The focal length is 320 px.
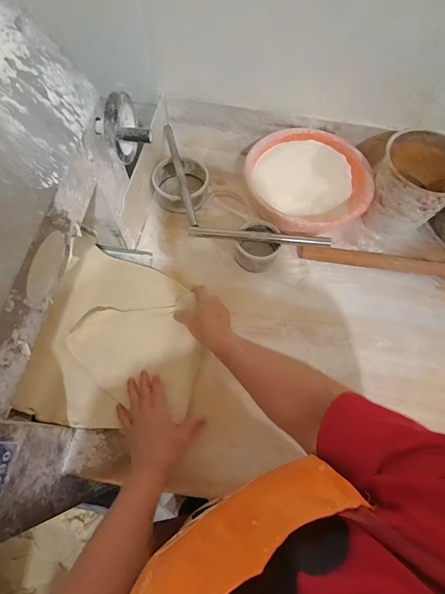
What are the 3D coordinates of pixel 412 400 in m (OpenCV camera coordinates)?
(0.357, 0.195, 0.603)

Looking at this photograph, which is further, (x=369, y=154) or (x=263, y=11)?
(x=369, y=154)

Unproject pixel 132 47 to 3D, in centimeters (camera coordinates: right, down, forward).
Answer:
(-19.7, -54.4, 69.9)

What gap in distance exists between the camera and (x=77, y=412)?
0.559 m

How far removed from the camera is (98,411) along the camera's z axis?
56.4 cm

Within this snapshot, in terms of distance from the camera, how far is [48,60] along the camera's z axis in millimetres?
406

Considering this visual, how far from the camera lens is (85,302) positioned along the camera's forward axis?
0.642 meters

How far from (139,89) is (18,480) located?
31.75 inches

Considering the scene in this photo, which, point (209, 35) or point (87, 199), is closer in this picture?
point (87, 199)

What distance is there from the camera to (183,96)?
29.59 inches

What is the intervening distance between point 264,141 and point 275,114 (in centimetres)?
7.3

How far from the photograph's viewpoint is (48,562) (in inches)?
43.34

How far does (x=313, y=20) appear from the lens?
0.592m

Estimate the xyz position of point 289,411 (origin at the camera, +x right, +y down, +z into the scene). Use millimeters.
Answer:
(86, 147, 410)

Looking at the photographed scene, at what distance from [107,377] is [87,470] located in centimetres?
15.0

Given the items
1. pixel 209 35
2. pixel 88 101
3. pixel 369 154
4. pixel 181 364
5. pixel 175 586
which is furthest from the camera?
pixel 369 154

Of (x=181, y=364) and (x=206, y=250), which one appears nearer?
(x=181, y=364)

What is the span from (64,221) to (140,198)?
0.976 ft

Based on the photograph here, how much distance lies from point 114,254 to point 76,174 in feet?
0.855

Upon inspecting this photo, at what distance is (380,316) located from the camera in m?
0.670

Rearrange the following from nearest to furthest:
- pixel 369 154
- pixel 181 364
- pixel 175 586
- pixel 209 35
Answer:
1. pixel 175 586
2. pixel 181 364
3. pixel 209 35
4. pixel 369 154

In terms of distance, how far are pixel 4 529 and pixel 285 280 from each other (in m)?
0.607

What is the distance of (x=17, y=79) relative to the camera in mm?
370
